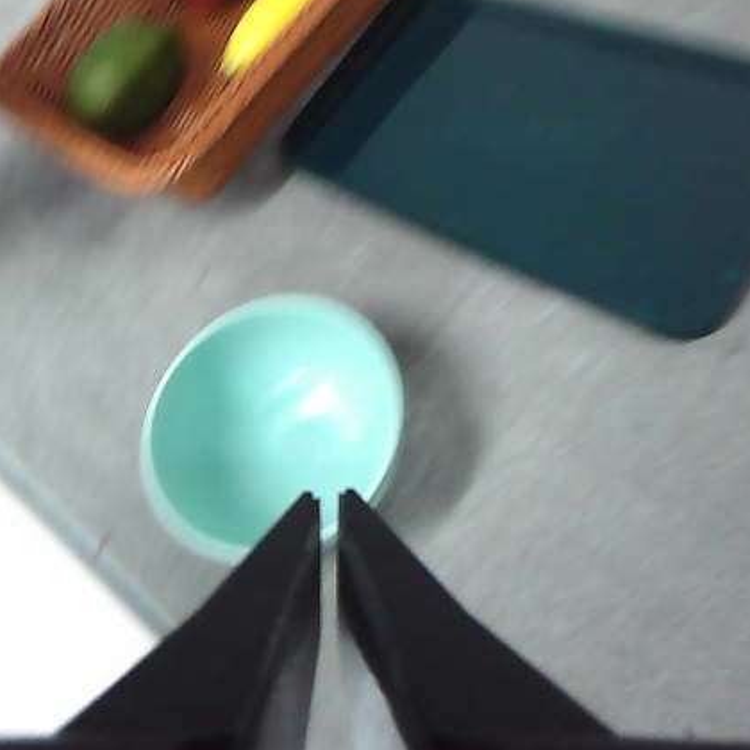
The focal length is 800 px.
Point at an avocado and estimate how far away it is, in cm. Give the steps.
Position in the image: (125, 77)
Edge pixels: (89, 124), (166, 28)
Size in pixels = √((166 - 89)² + (124 - 28)²) = 123 px
Actual size ≈ 8.1 cm
Depth = focal length · actual size / size in pixels = 800 · 8.1 / 123 = 52.7 cm
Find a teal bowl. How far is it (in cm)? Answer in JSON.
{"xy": [277, 406], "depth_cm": 41.0}
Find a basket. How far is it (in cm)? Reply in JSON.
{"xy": [193, 147], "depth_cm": 43.4}
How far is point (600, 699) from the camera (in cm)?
31.2
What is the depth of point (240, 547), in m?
0.329
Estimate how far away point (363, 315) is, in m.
0.425
